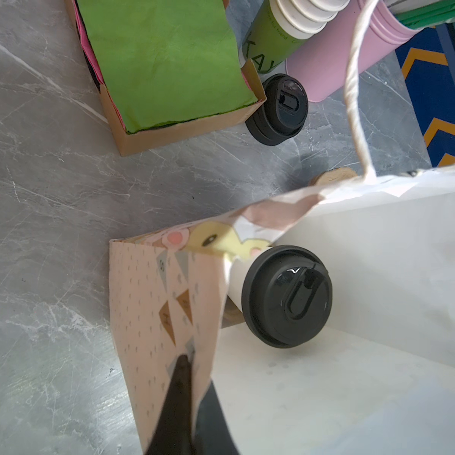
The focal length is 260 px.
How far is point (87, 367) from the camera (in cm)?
28.8
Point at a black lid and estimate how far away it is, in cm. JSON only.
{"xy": [275, 124], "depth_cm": 37.6}
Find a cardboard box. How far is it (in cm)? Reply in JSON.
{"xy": [146, 139], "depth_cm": 31.1}
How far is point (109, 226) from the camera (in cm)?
31.6
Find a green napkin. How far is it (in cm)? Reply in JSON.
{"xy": [163, 44], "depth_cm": 32.3}
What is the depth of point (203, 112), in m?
0.326
